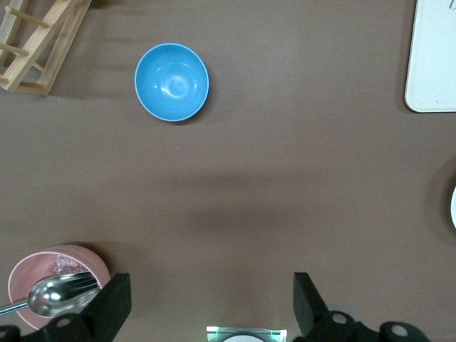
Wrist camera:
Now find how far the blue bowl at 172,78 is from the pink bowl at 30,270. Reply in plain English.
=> The estimated distance from the blue bowl at 172,78 to the pink bowl at 30,270 is 50.4 centimeters.
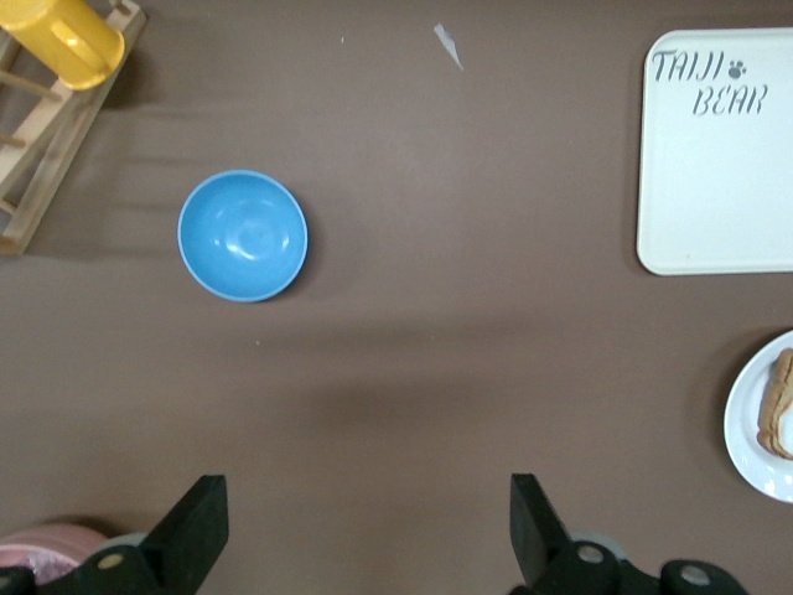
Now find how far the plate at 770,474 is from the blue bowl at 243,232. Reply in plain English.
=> The estimated distance from the plate at 770,474 to the blue bowl at 243,232 is 69.2 centimeters.
